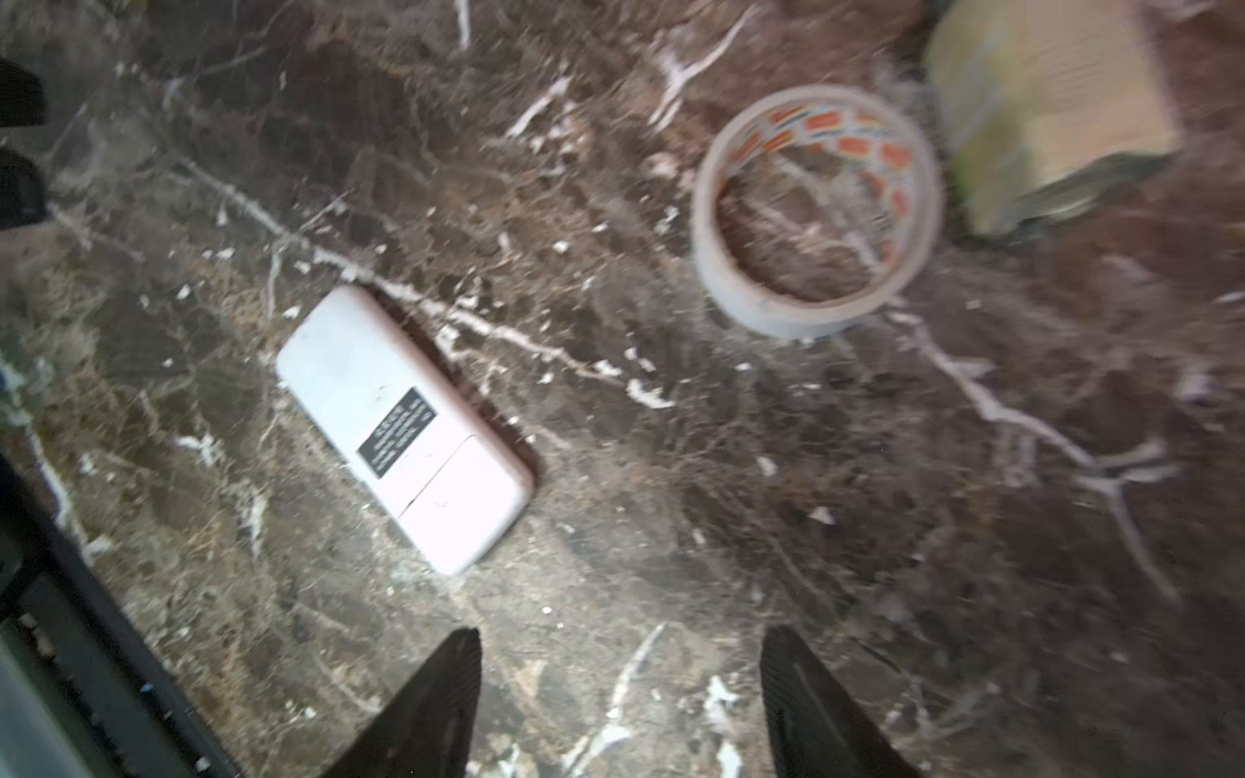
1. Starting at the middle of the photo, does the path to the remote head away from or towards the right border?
away from
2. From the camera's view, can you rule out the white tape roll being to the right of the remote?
no
